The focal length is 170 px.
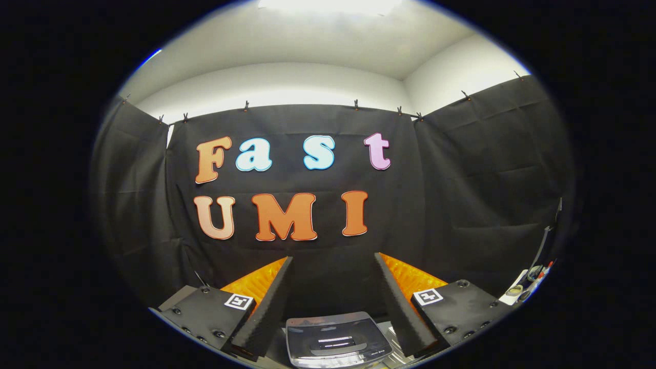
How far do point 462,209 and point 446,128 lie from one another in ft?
2.340

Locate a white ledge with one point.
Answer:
(508, 296)

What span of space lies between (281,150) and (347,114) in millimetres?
566

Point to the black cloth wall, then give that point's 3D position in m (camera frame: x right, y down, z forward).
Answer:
(461,195), at (0.855, 0.027, 0.872)

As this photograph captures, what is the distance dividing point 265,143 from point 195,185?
24.70 inches

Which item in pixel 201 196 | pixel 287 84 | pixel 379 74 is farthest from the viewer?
pixel 379 74

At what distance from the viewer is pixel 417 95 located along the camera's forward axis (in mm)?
1420

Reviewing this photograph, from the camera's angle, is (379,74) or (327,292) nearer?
(327,292)

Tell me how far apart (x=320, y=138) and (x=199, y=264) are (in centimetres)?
141.8

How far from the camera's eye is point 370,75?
1.412m

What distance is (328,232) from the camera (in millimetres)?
982

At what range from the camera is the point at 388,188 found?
1.070 m

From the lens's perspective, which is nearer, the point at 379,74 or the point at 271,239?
the point at 271,239

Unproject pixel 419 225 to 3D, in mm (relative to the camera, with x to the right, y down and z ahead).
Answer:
(624, 279, 1056)

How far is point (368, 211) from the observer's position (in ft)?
3.360

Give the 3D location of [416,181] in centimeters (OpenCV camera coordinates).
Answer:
(62.1, -8.7, 112.1)

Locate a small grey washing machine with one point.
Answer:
(335,341)

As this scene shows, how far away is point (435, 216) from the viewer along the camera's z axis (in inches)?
40.11

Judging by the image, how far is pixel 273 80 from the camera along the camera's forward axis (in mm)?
1195

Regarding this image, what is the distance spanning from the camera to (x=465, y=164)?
0.869 metres
